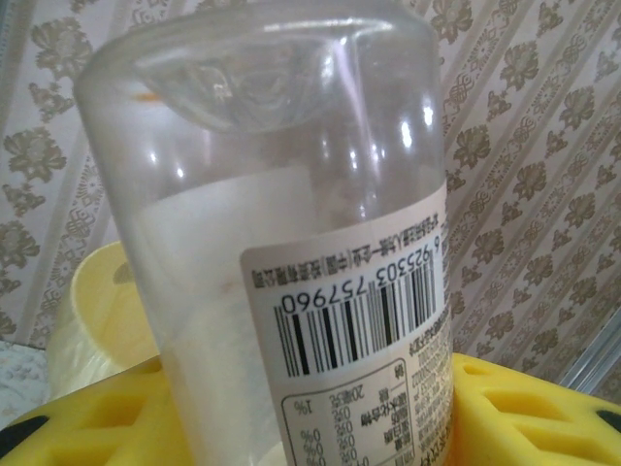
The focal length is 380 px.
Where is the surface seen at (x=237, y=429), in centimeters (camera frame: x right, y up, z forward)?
(-1.3, -3.3, 6.2)

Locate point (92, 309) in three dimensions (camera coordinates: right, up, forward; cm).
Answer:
(-21.3, -7.3, 36.0)

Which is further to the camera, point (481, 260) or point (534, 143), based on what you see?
point (481, 260)

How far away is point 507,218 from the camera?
67.6 centimetres

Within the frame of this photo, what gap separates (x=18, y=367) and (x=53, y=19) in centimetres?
46.2

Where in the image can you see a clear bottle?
[292, 244]

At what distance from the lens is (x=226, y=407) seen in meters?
0.062

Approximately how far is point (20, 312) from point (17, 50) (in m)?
0.357

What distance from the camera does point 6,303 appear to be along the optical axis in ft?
1.772

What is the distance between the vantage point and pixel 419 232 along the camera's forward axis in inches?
2.39

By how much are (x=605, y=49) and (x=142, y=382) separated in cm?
78.7

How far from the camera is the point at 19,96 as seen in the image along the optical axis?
0.452 m

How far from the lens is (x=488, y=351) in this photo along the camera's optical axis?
79.5 centimetres

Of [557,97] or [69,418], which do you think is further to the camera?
[557,97]

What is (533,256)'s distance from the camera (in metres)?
0.722

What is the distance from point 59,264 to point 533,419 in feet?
2.041

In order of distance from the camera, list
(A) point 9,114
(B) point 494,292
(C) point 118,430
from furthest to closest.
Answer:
(B) point 494,292, (A) point 9,114, (C) point 118,430

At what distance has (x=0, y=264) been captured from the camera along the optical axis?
51.9 centimetres
